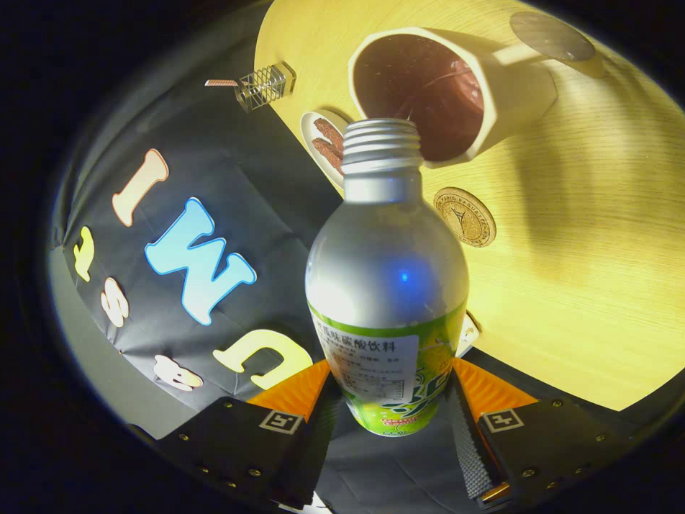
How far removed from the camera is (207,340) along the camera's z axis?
0.667 meters

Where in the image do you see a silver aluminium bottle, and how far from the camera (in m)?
(388, 278), 0.068 m

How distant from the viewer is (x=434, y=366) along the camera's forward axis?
83 mm

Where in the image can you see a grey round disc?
[551, 35]

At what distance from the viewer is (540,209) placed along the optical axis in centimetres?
15.9

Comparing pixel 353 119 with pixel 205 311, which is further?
pixel 205 311

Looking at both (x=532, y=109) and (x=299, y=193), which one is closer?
(x=532, y=109)

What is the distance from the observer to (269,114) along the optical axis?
0.608 meters

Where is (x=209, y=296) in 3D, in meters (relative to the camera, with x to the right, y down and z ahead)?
(-0.430, 0.134, 0.655)

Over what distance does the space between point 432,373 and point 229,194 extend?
28.52 inches

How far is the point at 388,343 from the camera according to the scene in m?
0.073

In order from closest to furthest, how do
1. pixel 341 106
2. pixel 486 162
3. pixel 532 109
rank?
pixel 532 109 < pixel 486 162 < pixel 341 106

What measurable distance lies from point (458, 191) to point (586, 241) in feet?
0.523

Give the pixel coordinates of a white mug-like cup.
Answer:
(459, 84)

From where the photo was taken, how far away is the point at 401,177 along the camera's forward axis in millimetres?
72

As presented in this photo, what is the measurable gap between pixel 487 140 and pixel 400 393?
129mm

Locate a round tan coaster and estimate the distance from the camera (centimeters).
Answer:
[465, 216], 26.1 centimeters

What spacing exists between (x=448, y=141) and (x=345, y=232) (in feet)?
0.275

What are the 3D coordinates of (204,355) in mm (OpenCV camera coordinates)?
(-521, 383, 669)

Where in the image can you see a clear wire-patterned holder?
(265, 86)

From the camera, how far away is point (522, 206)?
17.6cm

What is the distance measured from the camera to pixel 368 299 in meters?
0.070

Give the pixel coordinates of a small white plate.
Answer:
(309, 127)
